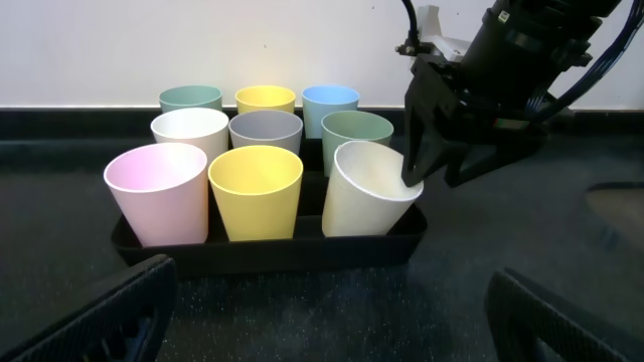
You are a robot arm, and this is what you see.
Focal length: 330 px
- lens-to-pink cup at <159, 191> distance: 22.5cm
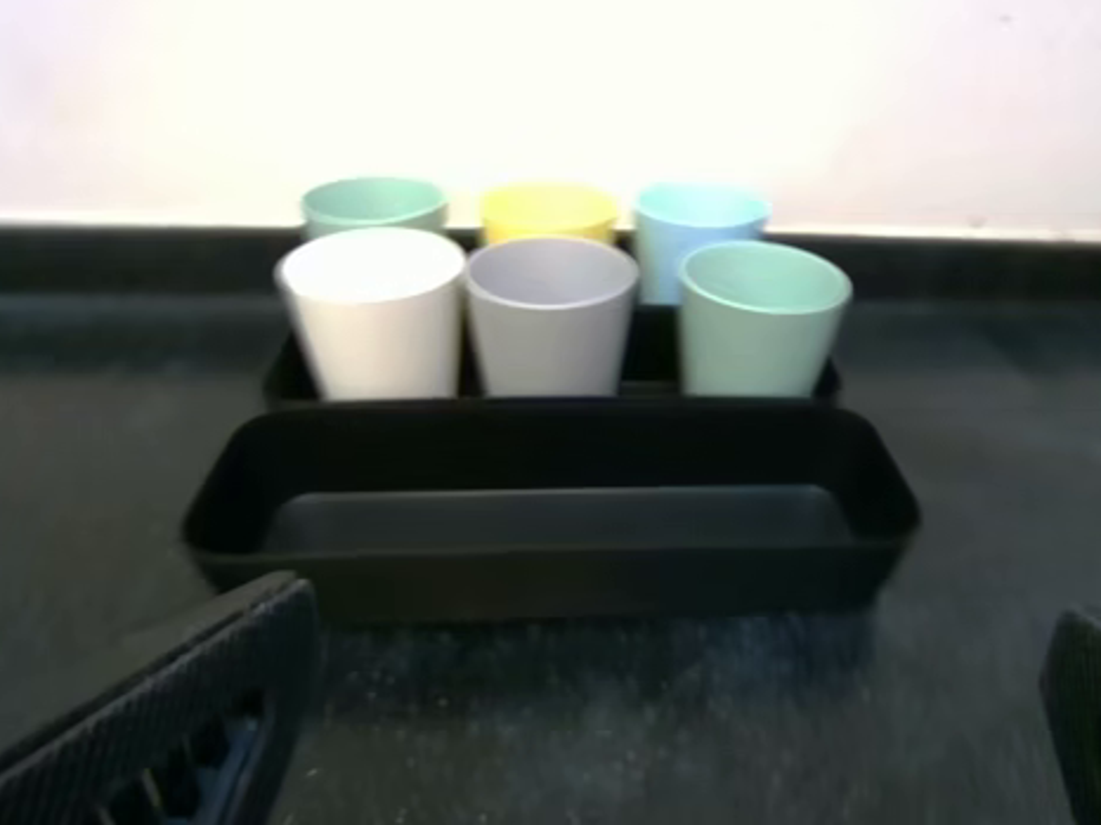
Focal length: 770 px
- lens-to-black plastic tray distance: 26.4cm
